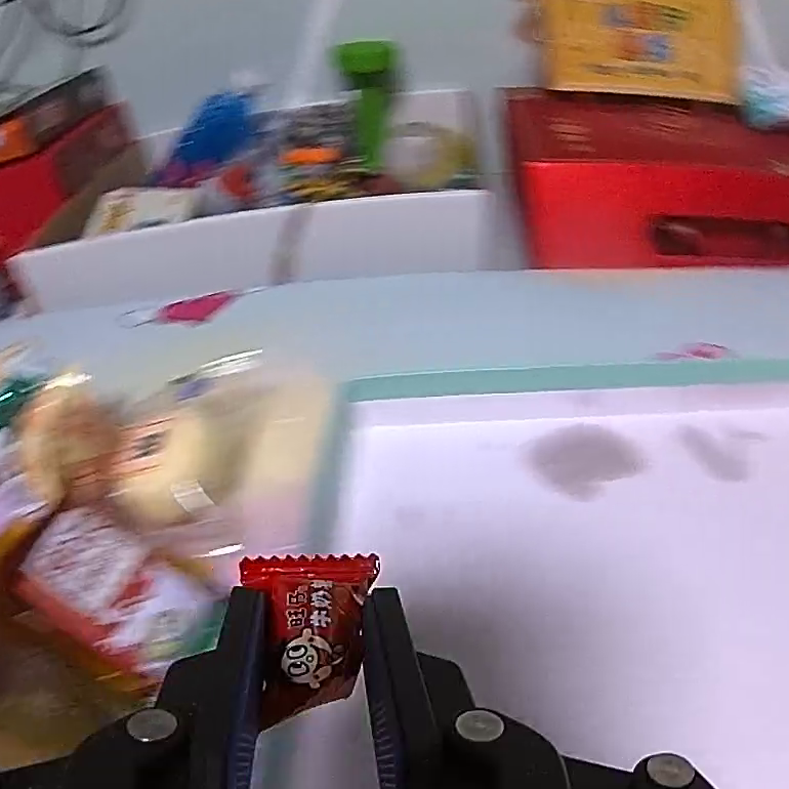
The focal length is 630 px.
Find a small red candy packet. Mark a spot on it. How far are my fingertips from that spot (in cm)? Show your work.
Where the fingertips would meet: pixel (311, 614), depth ≈ 12.9 cm
Small red candy packet: pixel (312, 639), depth ≈ 11.6 cm
Ahead = object depth - fingertip depth = 11.6 - 12.9 = -1.3 cm
Right of the fingertips ≈ 0.0 cm
Down from the fingertips ≈ 0.1 cm
Straight-line distance = √(ahead² + right² + down²) = √((-1.3)² + 0.0² + 0.1²) = 1.3 cm
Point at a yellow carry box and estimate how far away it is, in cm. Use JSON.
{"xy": [633, 24], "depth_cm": 43.8}
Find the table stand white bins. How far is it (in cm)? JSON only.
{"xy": [295, 235], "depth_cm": 45.2}
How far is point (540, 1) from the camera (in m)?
0.46
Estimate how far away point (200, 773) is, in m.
0.07
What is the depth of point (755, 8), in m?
0.44
